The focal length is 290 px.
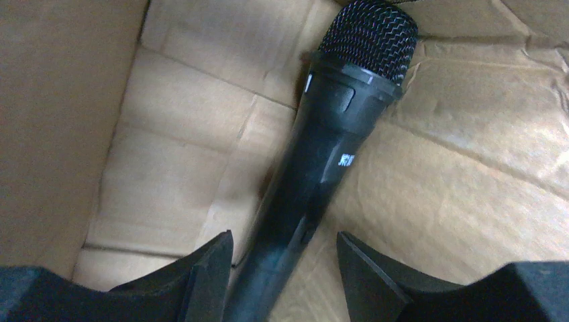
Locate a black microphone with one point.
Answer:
[322,167]

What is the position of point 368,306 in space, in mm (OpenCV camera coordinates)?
(24, 44, 89)

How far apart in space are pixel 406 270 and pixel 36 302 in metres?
0.083

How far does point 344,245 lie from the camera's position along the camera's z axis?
125mm

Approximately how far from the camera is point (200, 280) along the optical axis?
0.087 metres

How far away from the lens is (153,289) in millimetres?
68

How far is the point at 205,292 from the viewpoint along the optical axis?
0.093 meters

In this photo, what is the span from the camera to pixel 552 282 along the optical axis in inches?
1.30

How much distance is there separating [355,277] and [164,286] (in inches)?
2.60

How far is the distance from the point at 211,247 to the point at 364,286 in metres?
0.058

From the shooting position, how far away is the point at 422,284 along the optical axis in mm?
71

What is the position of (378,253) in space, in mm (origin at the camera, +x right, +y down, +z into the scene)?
(31, 31, 101)

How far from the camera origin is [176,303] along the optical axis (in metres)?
0.069

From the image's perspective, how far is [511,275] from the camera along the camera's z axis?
0.123 feet

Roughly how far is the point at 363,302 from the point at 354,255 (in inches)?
0.64
